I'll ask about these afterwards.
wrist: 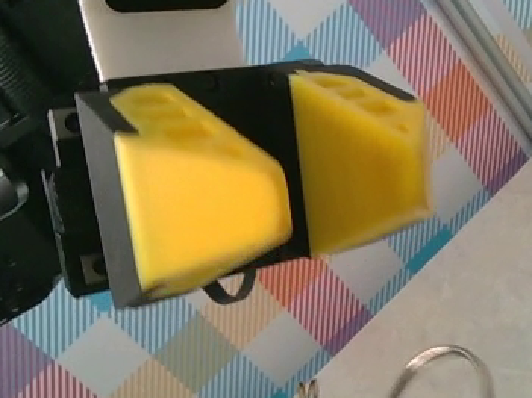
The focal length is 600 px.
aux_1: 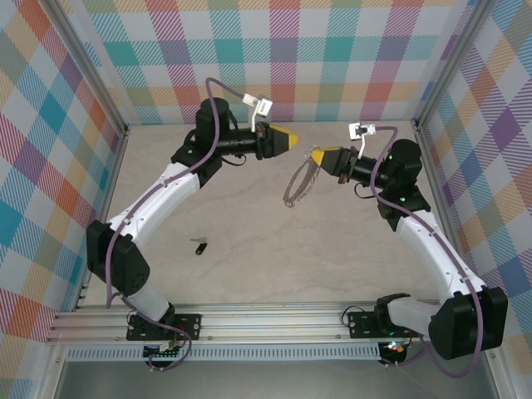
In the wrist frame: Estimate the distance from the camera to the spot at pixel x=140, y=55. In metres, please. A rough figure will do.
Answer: 0.19 meters
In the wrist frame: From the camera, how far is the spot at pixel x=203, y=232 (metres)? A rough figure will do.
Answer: 0.12 meters
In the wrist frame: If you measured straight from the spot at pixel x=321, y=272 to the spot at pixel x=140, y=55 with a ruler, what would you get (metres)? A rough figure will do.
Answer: 0.69 meters
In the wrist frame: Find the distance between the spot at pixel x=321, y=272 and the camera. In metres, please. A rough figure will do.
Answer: 0.85 meters
